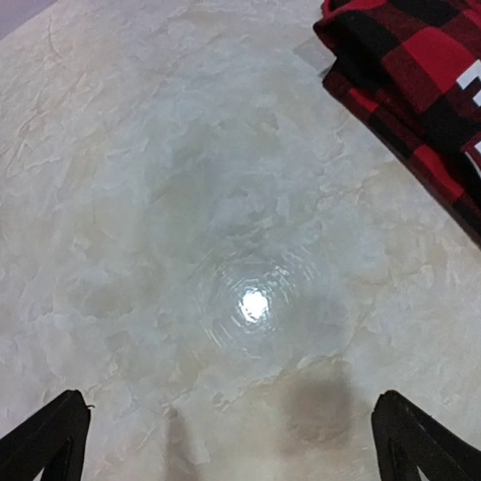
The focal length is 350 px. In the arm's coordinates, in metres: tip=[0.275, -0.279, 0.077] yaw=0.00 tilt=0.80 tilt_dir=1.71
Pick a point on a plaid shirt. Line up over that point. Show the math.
Plaid shirt: at (451, 78)
Going straight down, the gripper lands at: (251, 394)
Gap right in the picture ~ 0.129 m
Gap up in the picture ~ 0.165 m
Picture right, in the arm's axes = (cos(yaw), sin(yaw)) = (cos(0.00), sin(0.00)) = (1.000, 0.000)
Picture up, in the arm's axes = (-sin(yaw), cos(yaw)) = (0.000, 1.000)
Move = gap right * picture right + gap up * picture up = 0.129 * (1.000, 0.000) + 0.165 * (0.000, 1.000) = (0.129, 0.165) m
Target = tip + move = (0.275, -0.279) + (0.129, 0.165) = (0.404, -0.114) m
Length of the move = sqrt(0.129**2 + 0.165**2) = 0.209 m
Lined up before moving (within 0.02 m)? 0.209 >= 0.02, so no
